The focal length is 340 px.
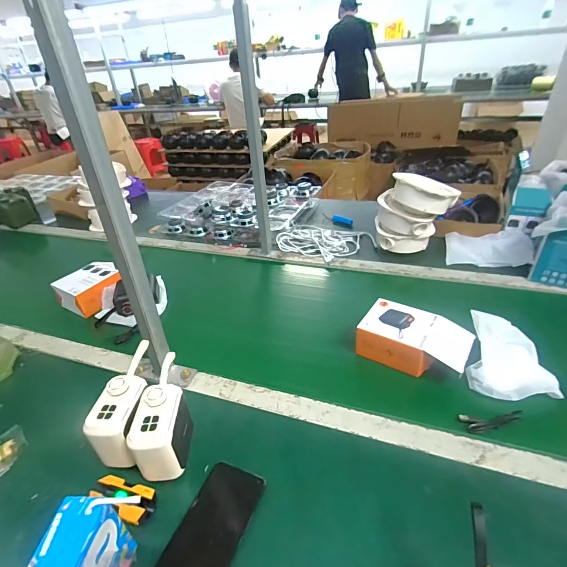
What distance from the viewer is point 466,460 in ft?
1.46

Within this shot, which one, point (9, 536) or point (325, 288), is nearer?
point (9, 536)

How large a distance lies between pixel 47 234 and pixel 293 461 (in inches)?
52.59

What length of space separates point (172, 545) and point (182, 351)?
430 mm

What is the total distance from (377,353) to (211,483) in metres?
0.32

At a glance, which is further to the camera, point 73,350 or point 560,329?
point 560,329

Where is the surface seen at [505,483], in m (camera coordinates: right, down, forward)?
(0.266, 0.238, 0.410)

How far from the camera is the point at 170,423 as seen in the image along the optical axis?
420mm

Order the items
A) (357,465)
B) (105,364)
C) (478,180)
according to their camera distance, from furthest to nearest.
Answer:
(478,180) → (105,364) → (357,465)

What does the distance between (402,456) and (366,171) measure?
1.89 metres

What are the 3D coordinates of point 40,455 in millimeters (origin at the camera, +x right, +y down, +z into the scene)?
(-345, 243, 487)

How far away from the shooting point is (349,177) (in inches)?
78.02

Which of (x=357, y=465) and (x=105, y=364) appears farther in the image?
(x=105, y=364)

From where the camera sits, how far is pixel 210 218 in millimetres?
1065

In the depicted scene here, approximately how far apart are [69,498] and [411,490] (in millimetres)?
371

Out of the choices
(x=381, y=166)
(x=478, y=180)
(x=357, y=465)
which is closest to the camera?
(x=357, y=465)

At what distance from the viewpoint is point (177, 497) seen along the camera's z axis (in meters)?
0.43

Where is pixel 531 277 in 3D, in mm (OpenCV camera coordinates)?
(561, -13, 775)

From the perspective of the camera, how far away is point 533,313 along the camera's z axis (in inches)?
30.21

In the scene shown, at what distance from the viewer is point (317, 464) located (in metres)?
0.44

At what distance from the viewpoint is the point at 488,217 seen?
3.395ft

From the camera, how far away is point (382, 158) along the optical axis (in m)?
2.50

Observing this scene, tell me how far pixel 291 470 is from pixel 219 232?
2.511 ft
